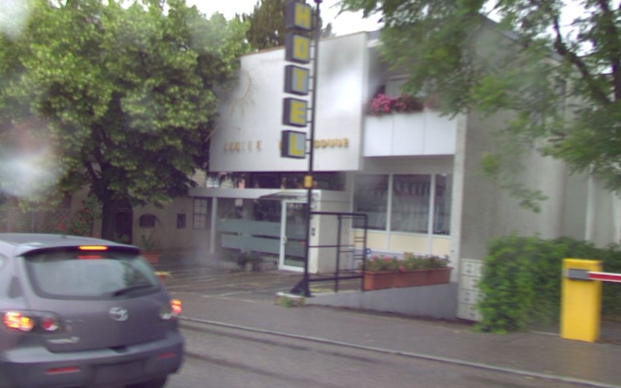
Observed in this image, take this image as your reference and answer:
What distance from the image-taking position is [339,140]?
770 inches

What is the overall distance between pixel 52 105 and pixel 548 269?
49.3 feet

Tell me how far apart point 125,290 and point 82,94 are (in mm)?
15912

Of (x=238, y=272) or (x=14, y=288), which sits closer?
(x=14, y=288)

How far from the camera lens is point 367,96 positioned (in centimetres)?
1936

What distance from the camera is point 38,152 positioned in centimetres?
2006

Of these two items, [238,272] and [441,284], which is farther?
[238,272]

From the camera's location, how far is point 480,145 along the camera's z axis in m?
17.4

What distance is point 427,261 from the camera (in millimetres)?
15809

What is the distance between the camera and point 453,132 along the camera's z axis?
17358 millimetres

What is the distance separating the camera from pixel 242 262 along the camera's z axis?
20826mm

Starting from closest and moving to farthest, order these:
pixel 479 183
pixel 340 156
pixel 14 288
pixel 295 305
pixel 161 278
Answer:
pixel 14 288
pixel 161 278
pixel 295 305
pixel 479 183
pixel 340 156

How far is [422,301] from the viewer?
15.6 metres

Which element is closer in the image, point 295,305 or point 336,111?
point 295,305

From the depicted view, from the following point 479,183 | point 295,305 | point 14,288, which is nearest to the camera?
point 14,288

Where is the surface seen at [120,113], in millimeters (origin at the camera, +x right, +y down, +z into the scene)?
(-6094, -2492, 20741)

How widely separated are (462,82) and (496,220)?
200 inches

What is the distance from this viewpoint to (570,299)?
10.7m

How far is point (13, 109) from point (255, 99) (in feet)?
25.9

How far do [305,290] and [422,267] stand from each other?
2846 millimetres

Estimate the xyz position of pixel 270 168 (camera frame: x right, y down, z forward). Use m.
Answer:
(-1.35, -0.82, 21.68)

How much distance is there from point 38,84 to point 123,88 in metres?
2.79

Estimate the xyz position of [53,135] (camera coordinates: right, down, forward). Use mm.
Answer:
(-7738, -1701, 19328)
